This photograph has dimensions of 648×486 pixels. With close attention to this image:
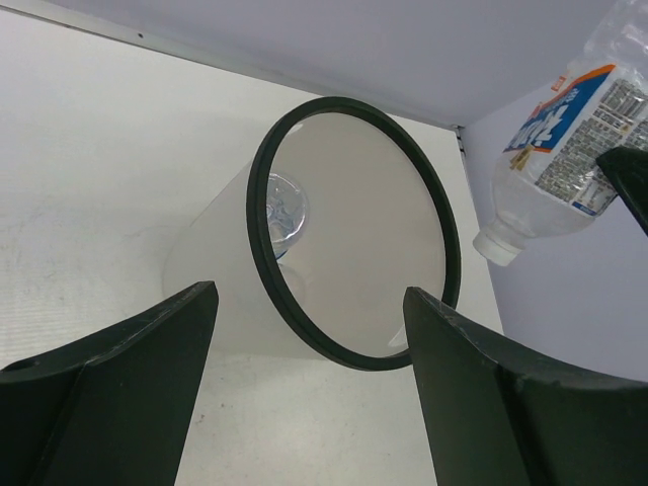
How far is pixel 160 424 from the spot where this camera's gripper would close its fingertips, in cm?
6.7

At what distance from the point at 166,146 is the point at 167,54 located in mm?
139

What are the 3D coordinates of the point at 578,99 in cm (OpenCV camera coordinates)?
(14.3, -8.3, 22.0)

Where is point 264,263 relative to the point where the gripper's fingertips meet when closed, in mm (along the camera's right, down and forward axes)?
(-27, -8, 77)

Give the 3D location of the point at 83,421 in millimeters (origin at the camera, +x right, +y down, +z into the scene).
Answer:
(-42, 30, 69)

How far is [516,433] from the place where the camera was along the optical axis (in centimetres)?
6.4

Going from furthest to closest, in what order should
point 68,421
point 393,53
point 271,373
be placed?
point 393,53, point 271,373, point 68,421

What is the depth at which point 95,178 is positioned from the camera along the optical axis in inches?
16.23

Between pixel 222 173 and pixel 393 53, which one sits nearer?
pixel 222 173

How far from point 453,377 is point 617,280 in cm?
75.5

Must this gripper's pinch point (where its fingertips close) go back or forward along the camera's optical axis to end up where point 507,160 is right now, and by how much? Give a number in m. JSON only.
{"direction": "forward", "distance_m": 0.096}

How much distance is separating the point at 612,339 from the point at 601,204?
23.67 inches

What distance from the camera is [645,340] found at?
25.34 inches

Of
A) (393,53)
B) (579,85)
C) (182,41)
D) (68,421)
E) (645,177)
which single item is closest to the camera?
(68,421)

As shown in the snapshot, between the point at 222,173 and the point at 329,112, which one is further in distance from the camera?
the point at 222,173

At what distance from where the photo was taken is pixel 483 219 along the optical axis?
88.3cm

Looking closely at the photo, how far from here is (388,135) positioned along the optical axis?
331 mm

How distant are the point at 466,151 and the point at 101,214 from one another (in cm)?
78.9

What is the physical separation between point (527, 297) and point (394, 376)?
376mm

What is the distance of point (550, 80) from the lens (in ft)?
2.593

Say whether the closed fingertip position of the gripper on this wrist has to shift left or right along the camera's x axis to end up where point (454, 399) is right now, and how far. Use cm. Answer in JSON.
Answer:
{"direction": "right", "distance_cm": 3.7}

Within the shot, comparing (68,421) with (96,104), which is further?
(96,104)

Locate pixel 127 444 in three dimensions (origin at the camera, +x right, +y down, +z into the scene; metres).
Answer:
(-0.041, 0.042, 0.084)

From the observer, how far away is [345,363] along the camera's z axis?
247 mm

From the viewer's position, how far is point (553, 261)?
763 millimetres

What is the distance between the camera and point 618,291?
2.222ft

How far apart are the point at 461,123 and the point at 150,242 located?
0.745 meters
